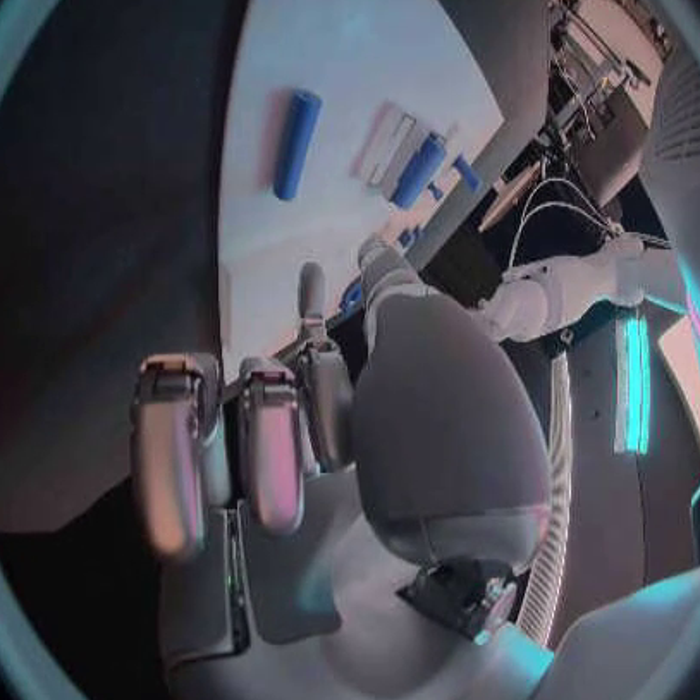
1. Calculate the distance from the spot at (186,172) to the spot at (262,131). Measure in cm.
Around 4.0 centimetres
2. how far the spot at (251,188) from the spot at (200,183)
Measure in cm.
Around 3.0 centimetres
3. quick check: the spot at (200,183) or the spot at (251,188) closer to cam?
The spot at (200,183)
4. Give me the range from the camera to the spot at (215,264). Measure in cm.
Around 13.7 centimetres
